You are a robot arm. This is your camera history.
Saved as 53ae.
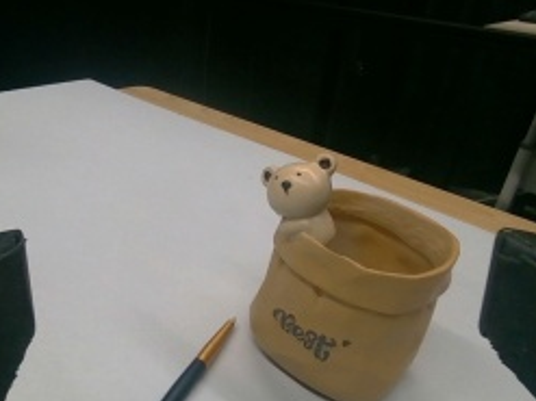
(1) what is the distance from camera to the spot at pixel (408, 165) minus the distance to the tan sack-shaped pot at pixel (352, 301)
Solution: ~6.7 ft
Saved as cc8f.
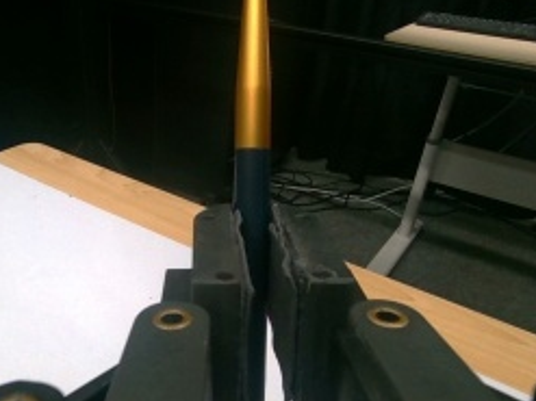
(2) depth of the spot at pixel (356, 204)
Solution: ~6.7 ft
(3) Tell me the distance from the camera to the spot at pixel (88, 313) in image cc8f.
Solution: ~1.1 ft
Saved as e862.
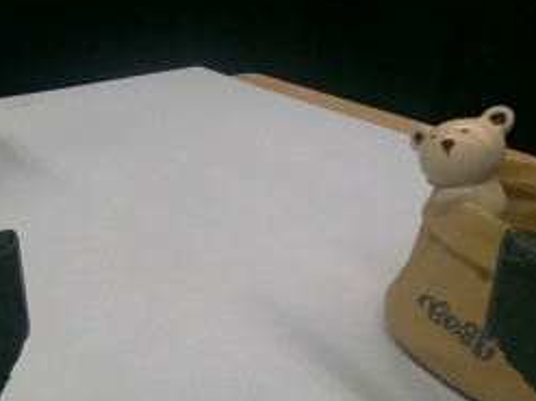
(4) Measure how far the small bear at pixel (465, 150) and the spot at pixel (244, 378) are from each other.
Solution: ~0.4 ft
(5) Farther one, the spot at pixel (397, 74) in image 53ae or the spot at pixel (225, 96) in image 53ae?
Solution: The spot at pixel (397, 74) in image 53ae
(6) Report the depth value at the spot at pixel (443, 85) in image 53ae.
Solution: ~6.6 ft
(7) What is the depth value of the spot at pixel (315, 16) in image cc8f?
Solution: ~6.4 ft
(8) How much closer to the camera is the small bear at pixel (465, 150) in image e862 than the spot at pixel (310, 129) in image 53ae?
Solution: 4.8 ft
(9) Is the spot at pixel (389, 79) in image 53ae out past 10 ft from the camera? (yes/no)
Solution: No
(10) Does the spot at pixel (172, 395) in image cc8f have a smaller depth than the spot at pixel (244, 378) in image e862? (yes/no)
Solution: Yes
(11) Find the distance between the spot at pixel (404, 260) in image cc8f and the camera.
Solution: ~5.7 ft
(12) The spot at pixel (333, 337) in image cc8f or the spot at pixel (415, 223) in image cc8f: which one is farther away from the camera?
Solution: The spot at pixel (415, 223) in image cc8f
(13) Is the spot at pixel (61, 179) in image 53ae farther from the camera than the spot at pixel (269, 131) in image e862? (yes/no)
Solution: No
